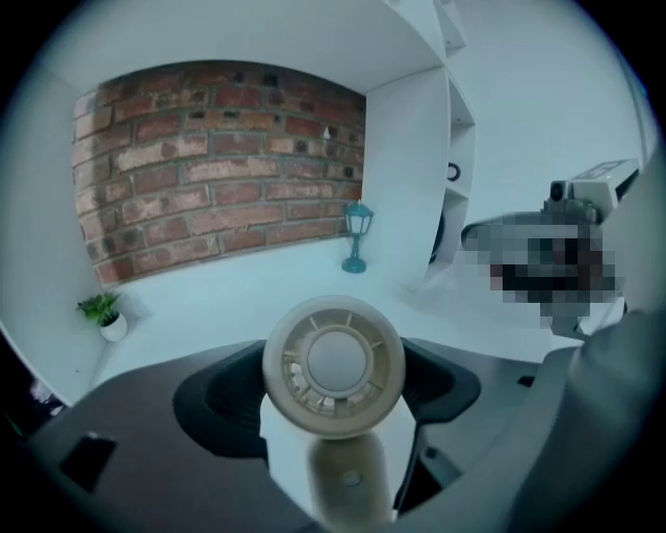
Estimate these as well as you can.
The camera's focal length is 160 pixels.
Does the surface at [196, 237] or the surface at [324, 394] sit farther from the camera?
Comparing how far the surface at [196, 237] and the surface at [324, 394] are from the camera, the farther is the surface at [196, 237].
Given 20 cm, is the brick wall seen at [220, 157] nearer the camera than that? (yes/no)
No.
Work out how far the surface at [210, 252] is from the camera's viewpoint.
The depth of the surface at [210, 252] is 35.4 cm.
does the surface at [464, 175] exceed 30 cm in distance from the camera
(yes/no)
Yes.
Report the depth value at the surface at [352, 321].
From the viewpoint of this photo, the surface at [352, 321] is 9.9 cm away.
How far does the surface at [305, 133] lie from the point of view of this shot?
The estimated depth of the surface at [305, 133] from the camera is 37.1 cm.
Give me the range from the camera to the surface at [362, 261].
Seen from the camera, the surface at [362, 261] lies at a depth of 47.9 cm.
